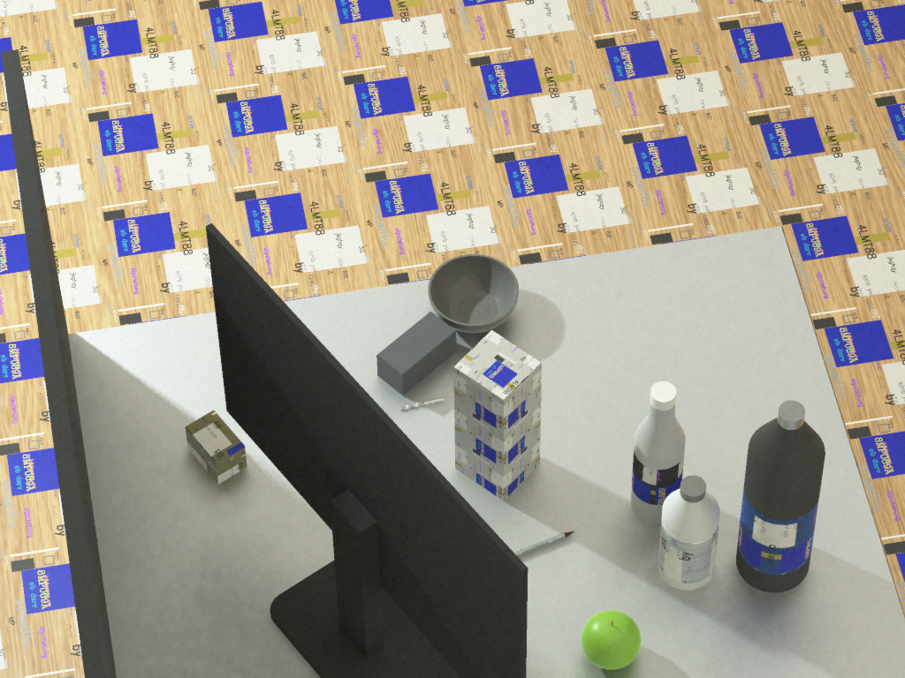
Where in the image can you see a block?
[416,353]

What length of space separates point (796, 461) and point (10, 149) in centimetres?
199.9

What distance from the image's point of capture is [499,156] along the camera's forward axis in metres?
5.234

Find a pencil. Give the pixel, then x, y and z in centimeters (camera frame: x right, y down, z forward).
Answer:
[543,544], at (10.9, 24.7, 388.5)

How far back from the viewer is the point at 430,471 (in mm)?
3359

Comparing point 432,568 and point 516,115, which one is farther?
point 516,115

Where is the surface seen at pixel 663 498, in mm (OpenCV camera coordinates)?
(252, 191, 3867)

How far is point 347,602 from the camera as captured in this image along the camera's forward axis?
3.734 meters

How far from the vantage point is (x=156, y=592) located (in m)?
3.857

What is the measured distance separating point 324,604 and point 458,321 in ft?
1.484

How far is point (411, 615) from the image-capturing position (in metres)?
3.653

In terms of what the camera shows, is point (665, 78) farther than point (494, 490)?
Yes

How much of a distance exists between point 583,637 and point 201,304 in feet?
4.805

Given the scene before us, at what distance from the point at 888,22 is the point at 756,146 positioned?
0.358 m

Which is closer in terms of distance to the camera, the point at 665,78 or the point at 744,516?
the point at 744,516

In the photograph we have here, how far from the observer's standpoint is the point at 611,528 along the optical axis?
12.815 feet

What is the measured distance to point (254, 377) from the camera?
3.688 metres

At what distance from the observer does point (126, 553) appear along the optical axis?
3.891m

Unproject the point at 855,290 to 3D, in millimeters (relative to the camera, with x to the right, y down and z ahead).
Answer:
(632, -75, 5063)
